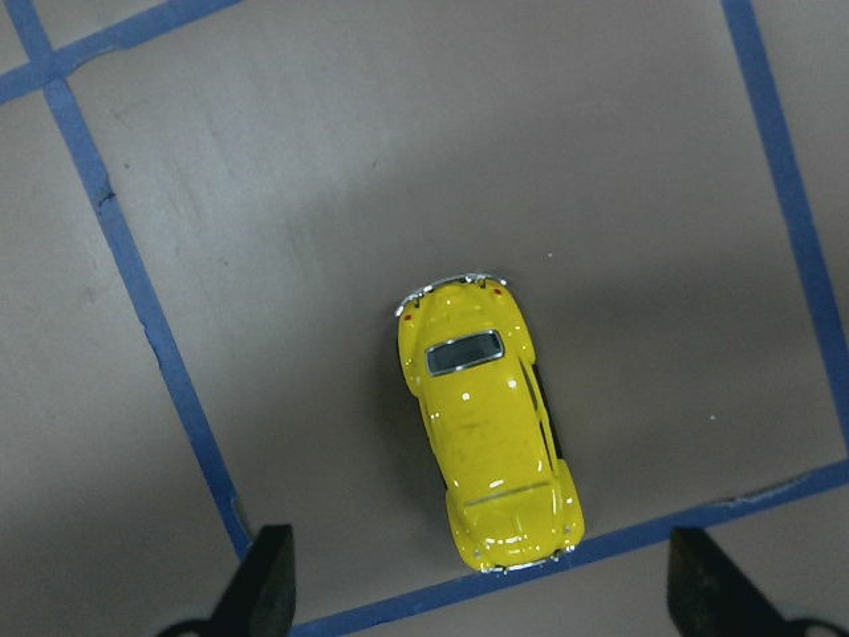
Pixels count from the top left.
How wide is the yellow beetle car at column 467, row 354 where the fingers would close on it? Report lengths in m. 0.040 m
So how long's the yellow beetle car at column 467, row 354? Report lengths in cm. 10.6 cm
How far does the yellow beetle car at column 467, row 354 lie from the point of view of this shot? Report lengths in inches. 7.9 in
